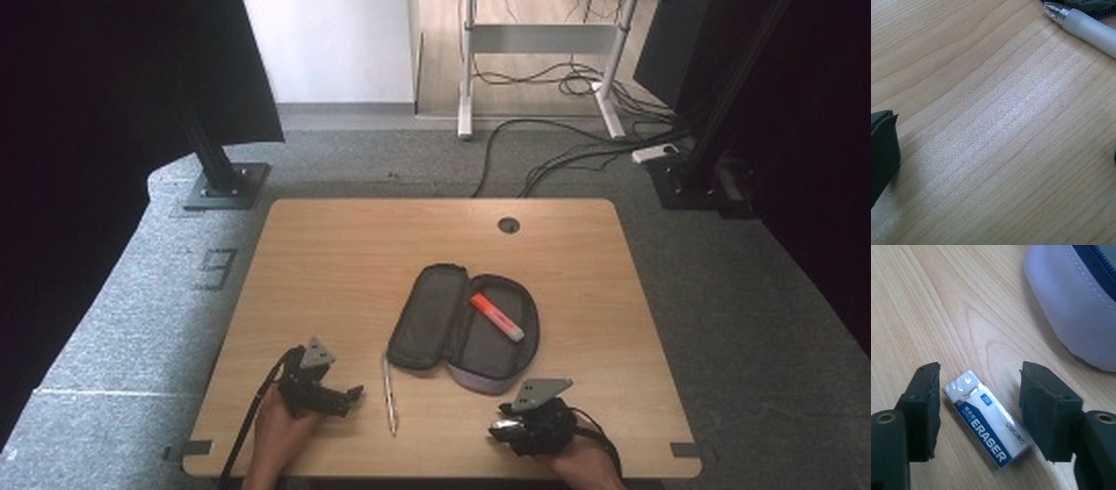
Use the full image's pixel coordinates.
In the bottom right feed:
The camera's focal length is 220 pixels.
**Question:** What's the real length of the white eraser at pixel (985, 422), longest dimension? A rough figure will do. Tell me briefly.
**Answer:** 4 cm or so.

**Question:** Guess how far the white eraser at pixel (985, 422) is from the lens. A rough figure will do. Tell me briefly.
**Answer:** Approximately 10 cm.

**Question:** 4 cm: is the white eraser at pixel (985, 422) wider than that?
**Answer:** No.

